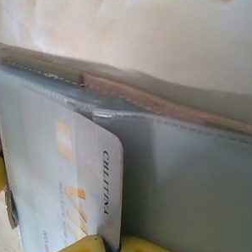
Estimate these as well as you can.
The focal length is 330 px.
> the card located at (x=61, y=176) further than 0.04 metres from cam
yes
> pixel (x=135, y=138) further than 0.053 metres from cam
yes
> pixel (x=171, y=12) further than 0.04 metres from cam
yes
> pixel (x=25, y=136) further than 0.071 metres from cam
yes
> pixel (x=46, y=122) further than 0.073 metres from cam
yes
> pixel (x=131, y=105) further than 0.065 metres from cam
yes
